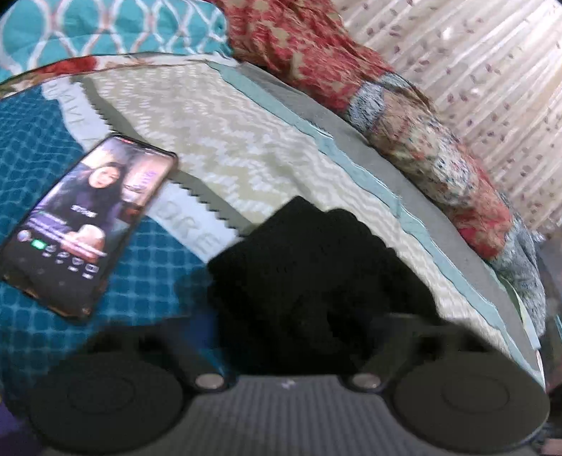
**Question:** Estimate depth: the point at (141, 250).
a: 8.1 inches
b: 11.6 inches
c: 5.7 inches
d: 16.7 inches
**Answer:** c

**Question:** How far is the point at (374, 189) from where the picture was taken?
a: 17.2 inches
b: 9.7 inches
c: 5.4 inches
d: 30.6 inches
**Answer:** a

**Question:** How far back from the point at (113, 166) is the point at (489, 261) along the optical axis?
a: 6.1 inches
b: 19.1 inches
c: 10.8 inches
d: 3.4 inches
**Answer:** b

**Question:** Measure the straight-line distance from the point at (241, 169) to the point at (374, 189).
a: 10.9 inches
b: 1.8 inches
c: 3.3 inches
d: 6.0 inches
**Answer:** a

